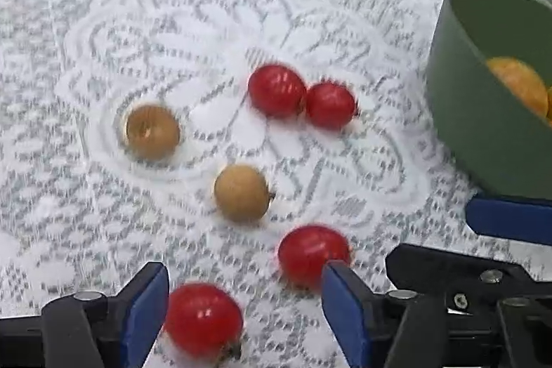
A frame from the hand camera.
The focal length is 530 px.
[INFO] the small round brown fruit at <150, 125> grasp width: 2.7 cm.
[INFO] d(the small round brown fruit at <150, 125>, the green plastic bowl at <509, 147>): 19.6 cm.
